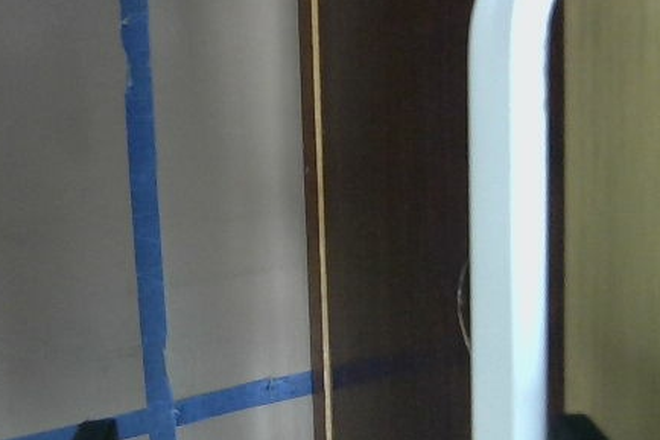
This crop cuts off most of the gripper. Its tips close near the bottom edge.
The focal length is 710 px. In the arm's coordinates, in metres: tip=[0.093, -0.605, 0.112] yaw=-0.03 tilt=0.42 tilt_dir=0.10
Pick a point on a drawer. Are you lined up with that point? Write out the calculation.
Drawer: pixel (391, 192)
Spot straight below the gripper: (186, 316)
Error right in the picture ≈ 0.049 m
Error up in the picture ≈ 0.049 m
Picture right, in the arm's axes = (cos(yaw), sin(yaw)) = (cos(-0.03), sin(-0.03)) = (1.000, -0.030)
Picture up, in the arm's axes = (-sin(yaw), cos(yaw)) = (0.030, 1.000)
Move = error right * picture right + error up * picture up = 0.049 * (1.000, -0.030) + 0.049 * (0.030, 1.000) = (0.050, 0.048) m
Goal = tip + move = (0.093, -0.605) + (0.050, 0.048) = (0.143, -0.557) m
Length of the move = sqrt(0.050^2 + 0.048^2) = 0.069 m
Lined up (within 0.02 m)? 0.069 >= 0.02, so no
